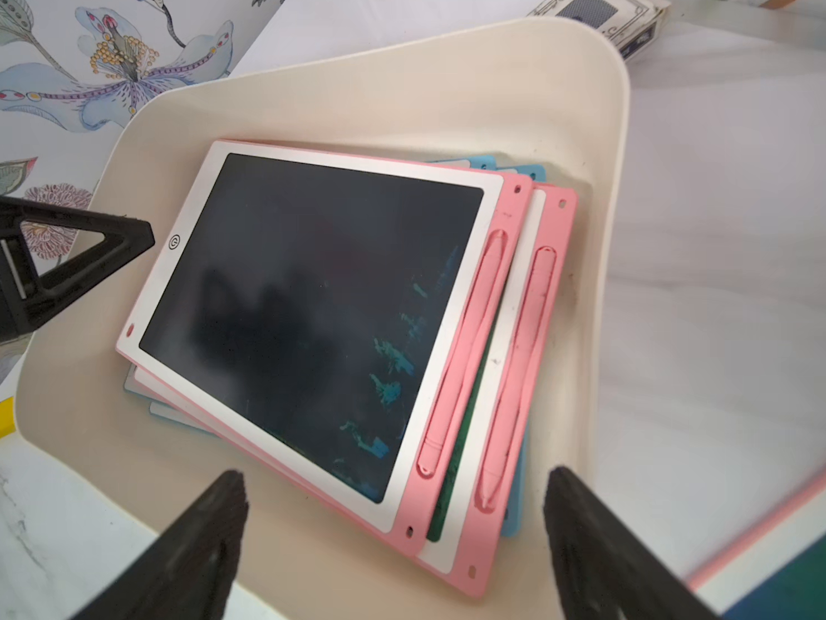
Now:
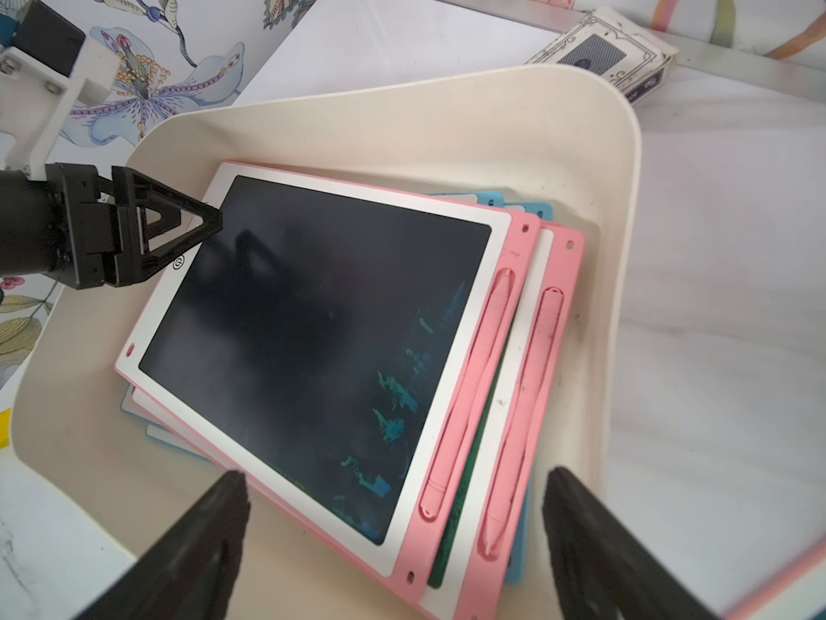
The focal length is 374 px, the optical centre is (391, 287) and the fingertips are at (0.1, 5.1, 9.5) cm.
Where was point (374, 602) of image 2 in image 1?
[376, 559]
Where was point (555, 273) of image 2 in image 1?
[547, 232]
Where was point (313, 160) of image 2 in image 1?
[305, 133]
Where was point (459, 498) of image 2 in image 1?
[456, 455]
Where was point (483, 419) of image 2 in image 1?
[478, 378]
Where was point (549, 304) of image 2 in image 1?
[542, 264]
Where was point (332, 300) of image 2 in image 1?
[327, 272]
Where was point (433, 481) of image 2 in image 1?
[430, 440]
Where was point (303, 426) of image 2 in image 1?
[302, 395]
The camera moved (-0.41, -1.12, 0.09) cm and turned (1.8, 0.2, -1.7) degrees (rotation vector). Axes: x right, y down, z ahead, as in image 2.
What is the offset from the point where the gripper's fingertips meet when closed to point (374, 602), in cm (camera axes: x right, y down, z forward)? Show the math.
In image 1: (376, 559)
Lens distortion: small
With the camera's turn undone = (376, 559) rotated by (-1.8, -0.2, 1.7) degrees = (366, 577)
Disparity in y = 577 - 602 = -25 px
Pixels from centre = 577 - 287 = 290 px
Depth = (focal length * move down - pixels from centre * move ahead) / disparity = (374 * (-1.12) - 290 * 0.09) / (-25) = (-418.88 - 26.1) / (-25) = -444.98 / (-25) = 17.8 cm
Right of the camera ~ -0.8 cm
Down from the camera ~ 14.0 cm
From the fingertips = (right, down, depth) - fingertips = (-0.8, 14.0, 17.8) - (0.1, 5.1, 9.5) = (-0.9, 8.9, 8.3) cm
Is that point where the fingertips would close? no
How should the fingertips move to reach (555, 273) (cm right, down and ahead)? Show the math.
In image 1: (547, 232)
Lens distortion: small, but non-square pixels can throw off triangulation
Depth by eye ~ 19.3 cm
Right of the camera = (x - centre x) * depth / focal length = (555 - 391) * 19.3 / 374 = 8.5 cm
Down from the camera = (y - centre y) * depth / focal length = (273 - 287) * 19.3 / 374 = -0.7 cm
From the fingertips = (right, down, depth) - fingertips = (8.5, -0.7, 19.3) - (0.1, 5.1, 9.5) = (8.4, -5.8, 9.8) cm
Is that point where the fingertips would close? no
